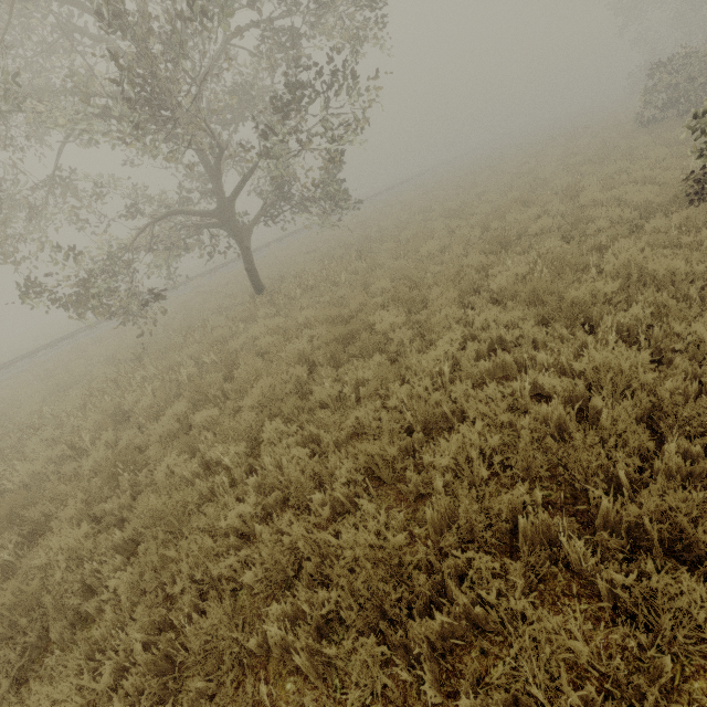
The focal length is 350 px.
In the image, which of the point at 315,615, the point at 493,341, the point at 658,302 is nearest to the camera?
the point at 315,615

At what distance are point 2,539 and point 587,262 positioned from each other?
412 inches

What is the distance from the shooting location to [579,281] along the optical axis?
6.21m

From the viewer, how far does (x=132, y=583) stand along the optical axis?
3.77 metres

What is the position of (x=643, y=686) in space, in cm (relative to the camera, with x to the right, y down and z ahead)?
(155, 178, 189)

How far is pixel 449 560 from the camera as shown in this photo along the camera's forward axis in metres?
2.82

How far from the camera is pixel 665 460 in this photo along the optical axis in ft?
9.46

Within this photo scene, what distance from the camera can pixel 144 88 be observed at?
23.5 feet

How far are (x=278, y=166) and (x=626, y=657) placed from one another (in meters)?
11.4

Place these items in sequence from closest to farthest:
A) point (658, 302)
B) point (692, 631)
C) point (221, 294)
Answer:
point (692, 631) < point (658, 302) < point (221, 294)

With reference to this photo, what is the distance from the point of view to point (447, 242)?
10852mm

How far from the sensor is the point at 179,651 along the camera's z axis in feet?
10.2

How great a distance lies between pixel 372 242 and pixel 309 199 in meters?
3.10

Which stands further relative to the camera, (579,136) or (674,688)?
(579,136)

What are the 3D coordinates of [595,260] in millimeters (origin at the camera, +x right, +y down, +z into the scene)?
(4402, -1695, 6418)

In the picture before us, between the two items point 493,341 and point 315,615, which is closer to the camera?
point 315,615

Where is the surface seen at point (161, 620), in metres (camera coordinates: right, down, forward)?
(-1.82, 2.53, 3.36)

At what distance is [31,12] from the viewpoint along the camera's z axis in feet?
36.7

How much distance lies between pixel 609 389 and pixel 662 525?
161cm

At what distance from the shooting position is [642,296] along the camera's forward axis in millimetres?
4855

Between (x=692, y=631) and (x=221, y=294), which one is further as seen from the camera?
(x=221, y=294)

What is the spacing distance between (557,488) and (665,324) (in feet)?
8.27

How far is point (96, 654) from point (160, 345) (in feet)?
33.3
